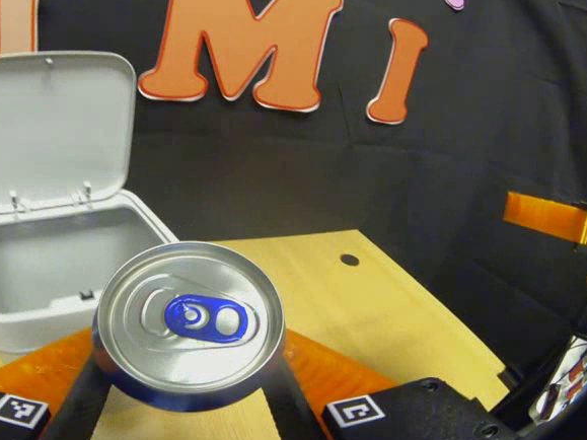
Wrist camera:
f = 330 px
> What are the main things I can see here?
A drink can, gripper fingers, an open bin, a wooden table, a black cloth and big letters
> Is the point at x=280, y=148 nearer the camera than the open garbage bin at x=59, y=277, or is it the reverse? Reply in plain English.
The open garbage bin at x=59, y=277 is in front.
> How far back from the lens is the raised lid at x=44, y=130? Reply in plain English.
26.3 centimeters or so.
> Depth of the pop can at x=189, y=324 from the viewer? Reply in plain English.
It's 9.5 centimeters away.
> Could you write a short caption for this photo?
A gripper holds a drink can above a wooden table, next to an open-lidded container.
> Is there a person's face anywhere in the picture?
No, there isn't.
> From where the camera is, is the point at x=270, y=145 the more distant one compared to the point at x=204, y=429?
Yes.
